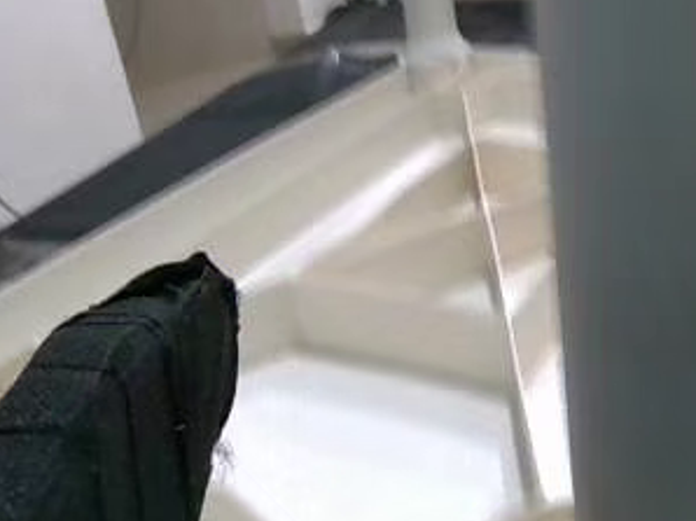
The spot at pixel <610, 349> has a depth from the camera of ninety-six millimetres.
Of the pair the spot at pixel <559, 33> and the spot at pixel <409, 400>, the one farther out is the spot at pixel <409, 400>.
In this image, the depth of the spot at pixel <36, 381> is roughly seventy-nine millimetres.
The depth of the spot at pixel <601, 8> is eighty-three millimetres.
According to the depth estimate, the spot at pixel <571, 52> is eighty-eight millimetres from the camera.
